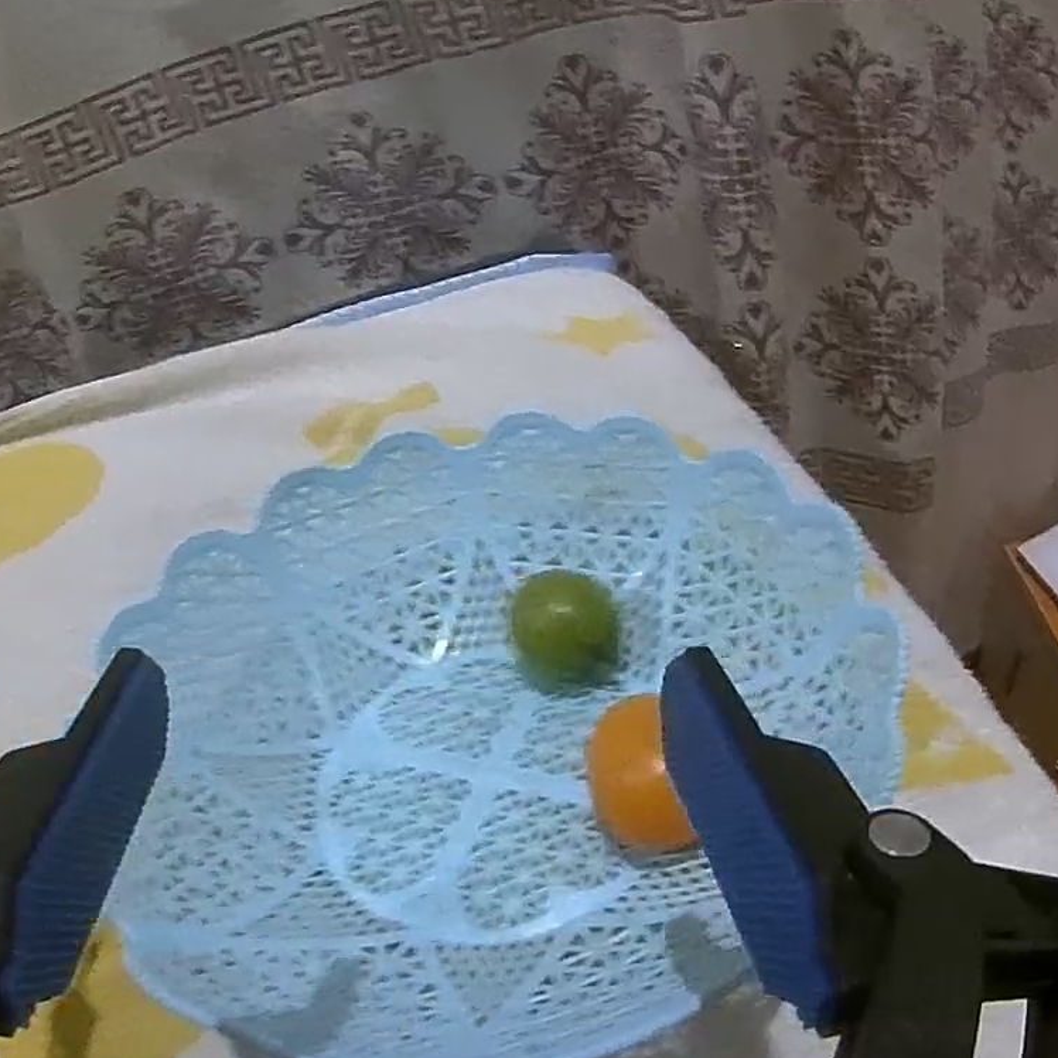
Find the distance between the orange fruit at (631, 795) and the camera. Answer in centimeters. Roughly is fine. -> Depth: 19 cm.
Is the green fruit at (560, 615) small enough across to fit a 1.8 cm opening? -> no
